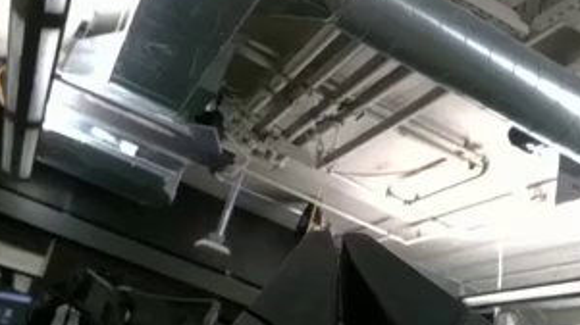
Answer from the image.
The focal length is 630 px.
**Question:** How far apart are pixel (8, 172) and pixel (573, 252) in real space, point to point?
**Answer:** 3.527 m

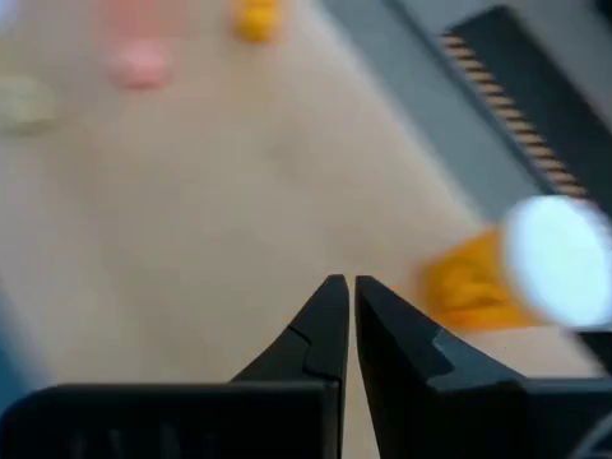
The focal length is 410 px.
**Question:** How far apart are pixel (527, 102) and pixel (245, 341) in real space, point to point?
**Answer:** 1.789 m

